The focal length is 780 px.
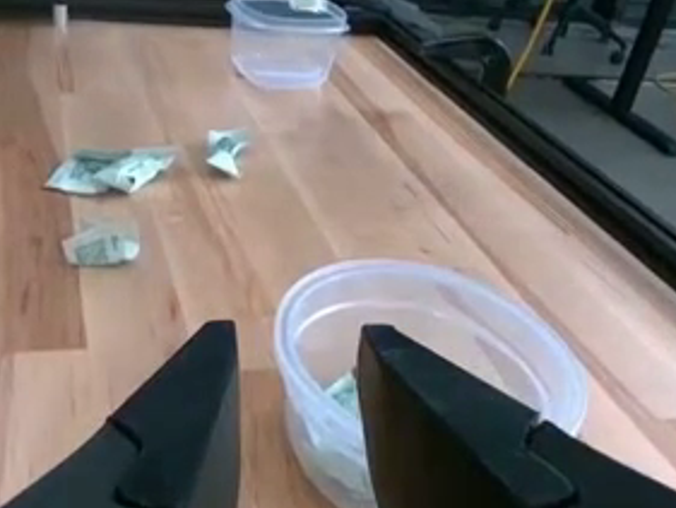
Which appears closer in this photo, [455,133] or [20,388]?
[20,388]

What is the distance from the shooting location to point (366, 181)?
524 millimetres

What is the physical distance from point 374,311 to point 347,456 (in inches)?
3.45

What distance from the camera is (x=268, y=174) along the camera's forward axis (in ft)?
1.66

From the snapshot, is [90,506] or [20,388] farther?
[20,388]

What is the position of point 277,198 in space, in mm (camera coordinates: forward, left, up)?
(481, 39, 35)

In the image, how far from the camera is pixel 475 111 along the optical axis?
26.43 inches

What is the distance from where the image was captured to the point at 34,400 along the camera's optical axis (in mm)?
302

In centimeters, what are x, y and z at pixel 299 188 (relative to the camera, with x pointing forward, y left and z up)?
(49.9, 2.6, 4.2)

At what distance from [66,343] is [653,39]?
3.49 metres

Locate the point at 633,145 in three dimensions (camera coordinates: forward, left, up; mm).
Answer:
(3229, -1155, 434)

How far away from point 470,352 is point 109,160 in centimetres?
26.3

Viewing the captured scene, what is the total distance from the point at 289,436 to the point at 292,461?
0.01 m

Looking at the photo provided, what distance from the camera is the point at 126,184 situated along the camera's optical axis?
1.474 feet

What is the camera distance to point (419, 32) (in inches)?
30.49

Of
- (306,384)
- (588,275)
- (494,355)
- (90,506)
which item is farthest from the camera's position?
(588,275)

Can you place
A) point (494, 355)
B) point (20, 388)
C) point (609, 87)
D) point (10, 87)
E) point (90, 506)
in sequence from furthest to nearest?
1. point (609, 87)
2. point (10, 87)
3. point (494, 355)
4. point (20, 388)
5. point (90, 506)

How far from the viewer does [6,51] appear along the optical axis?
1.958 ft

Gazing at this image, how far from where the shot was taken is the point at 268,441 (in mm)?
313

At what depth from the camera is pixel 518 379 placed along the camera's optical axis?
320 millimetres

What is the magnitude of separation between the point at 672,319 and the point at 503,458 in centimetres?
41.8

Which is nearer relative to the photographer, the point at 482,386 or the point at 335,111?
the point at 482,386

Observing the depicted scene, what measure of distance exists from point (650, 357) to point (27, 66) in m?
0.48
